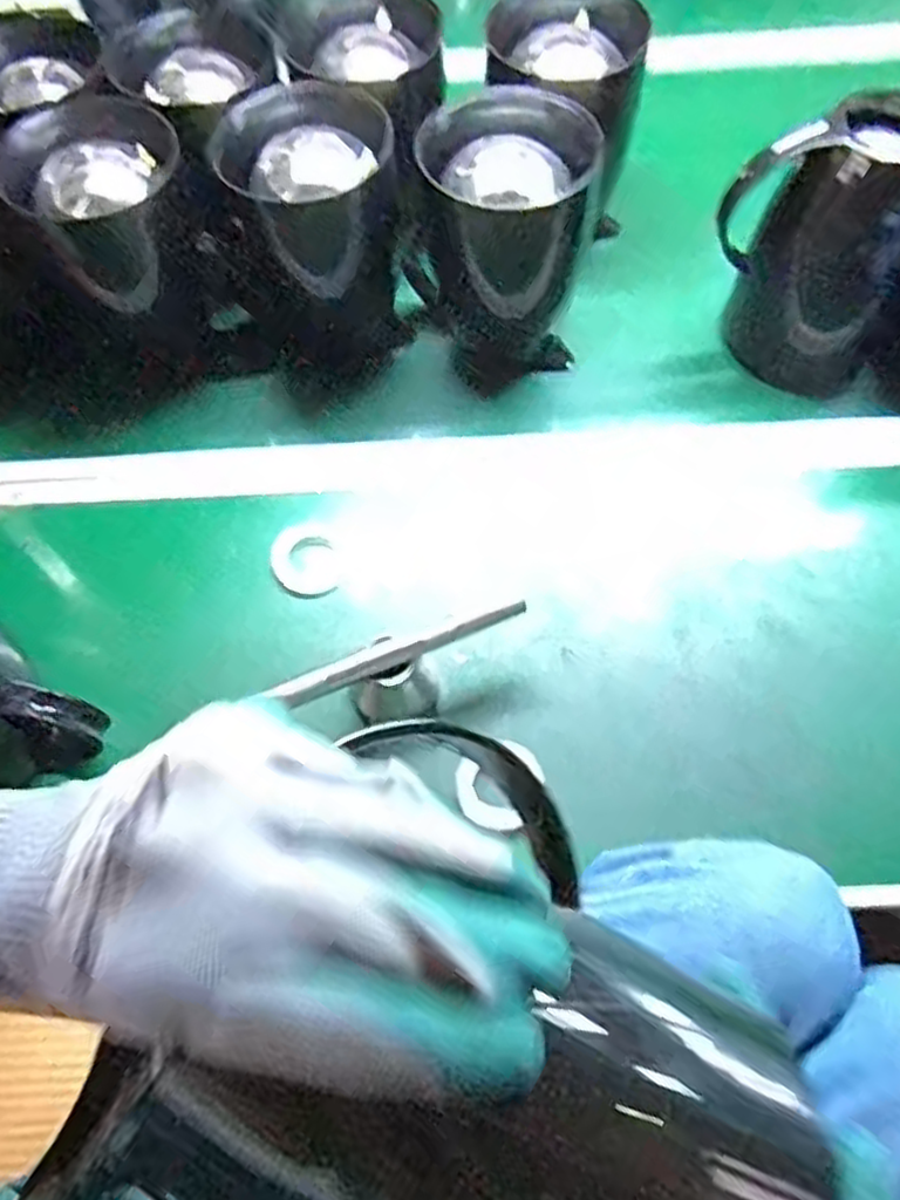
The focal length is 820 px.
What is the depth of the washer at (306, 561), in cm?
64.8
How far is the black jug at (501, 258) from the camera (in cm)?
66.7
